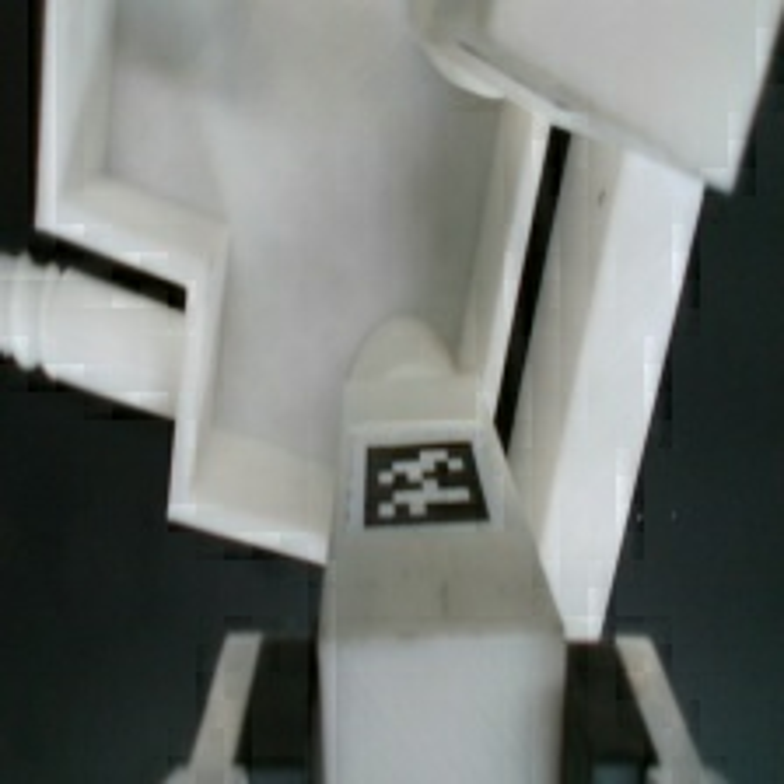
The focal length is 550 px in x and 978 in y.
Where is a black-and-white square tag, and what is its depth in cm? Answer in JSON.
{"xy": [411, 484], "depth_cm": 8.5}
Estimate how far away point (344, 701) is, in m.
0.07
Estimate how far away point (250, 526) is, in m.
0.13
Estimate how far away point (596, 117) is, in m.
0.07
